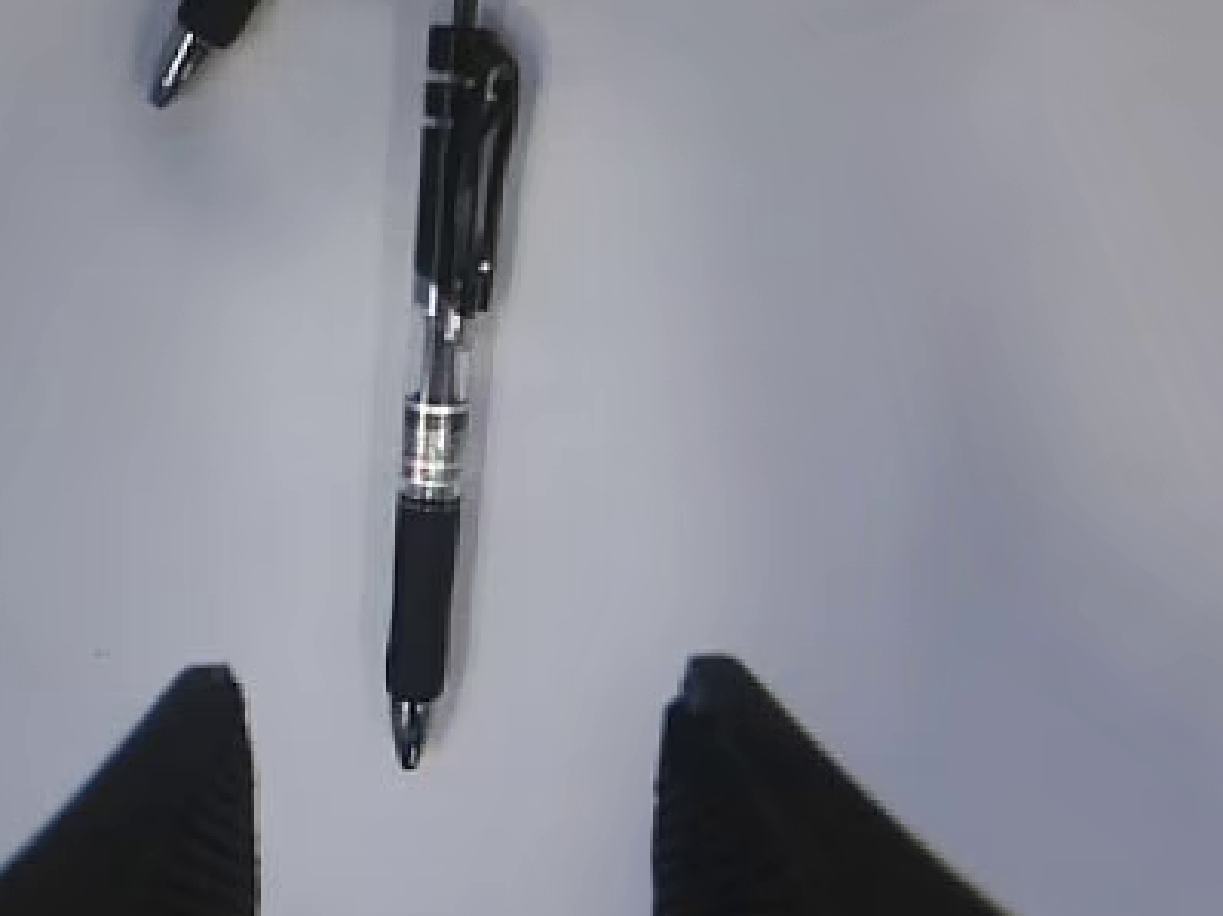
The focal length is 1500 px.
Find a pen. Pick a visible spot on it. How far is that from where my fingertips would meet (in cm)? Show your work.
Where the fingertips would meet: pixel (445, 706), depth ≈ 12.1 cm
Pen: pixel (470, 65), depth ≈ 25.3 cm
Ahead = object depth − fingertip depth = 25.3 − 12.1 = 13.2 cm
Right of the fingertips ≈ 0.3 cm
Down from the fingertips ≈ -8.0 cm
Distance = √(ahead² + right² + down²) = √(13.2² + 0.3² + (-8.0)²) = 15.4 cm
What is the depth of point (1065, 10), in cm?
23.5
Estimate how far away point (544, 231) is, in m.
0.265
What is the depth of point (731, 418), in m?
0.263
